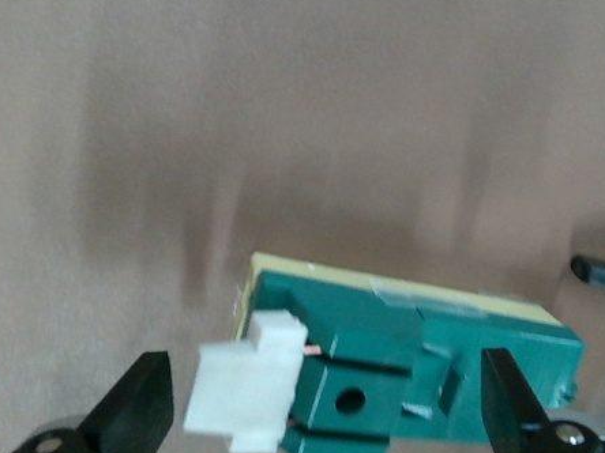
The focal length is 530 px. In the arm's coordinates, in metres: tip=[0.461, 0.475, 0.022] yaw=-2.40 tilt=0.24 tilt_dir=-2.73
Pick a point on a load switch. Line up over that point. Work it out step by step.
Load switch: pixel (393, 376)
Where the gripper would land: (326, 358)
Gap right in the picture ≈ 0.016 m
Gap up in the picture ≈ 0.003 m
Picture right, in the arm's axes = (cos(yaw), sin(yaw)) = (cos(-2.40), sin(-2.40)) = (-0.737, -0.675)
Picture up, in the arm's axes = (-sin(yaw), cos(yaw)) = (0.675, -0.737)
Move = gap right * picture right + gap up * picture up = 0.016 * (-0.737, -0.675) + 0.003 * (0.675, -0.737) = (-0.010, -0.013) m
Target = tip + move = (0.461, 0.475) + (-0.010, -0.013) = (0.451, 0.462) m
Distance to move = sqrt((-0.010)^2 + (-0.013)^2) = 0.016 m
Lined up before the move (within 0.02 m)? 0.016 < 0.02, so yes
